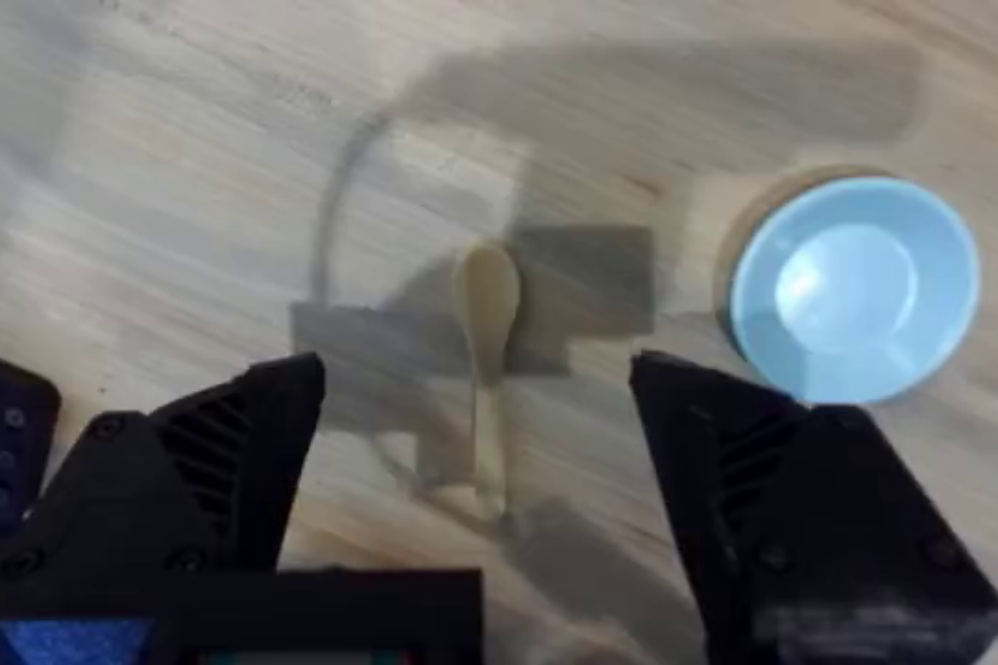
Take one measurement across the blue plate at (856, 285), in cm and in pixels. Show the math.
Actual span ≈ 7.9 cm
Edges: (732, 290), (978, 290)
Span in pixels = 978 - 732 = 246 px
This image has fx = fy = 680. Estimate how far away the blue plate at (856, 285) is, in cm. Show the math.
Distance from the camera = focal length × actual span / span in pixels = 680 × 7.9 / 246 = 21.8 cm
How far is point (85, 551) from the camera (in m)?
0.11
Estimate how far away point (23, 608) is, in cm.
10.1
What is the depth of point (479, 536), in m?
0.28
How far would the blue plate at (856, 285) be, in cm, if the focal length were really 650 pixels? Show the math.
Distance from the camera = focal length × actual span / span in pixels = 650 × 7.9 / 246 = 20.9 cm
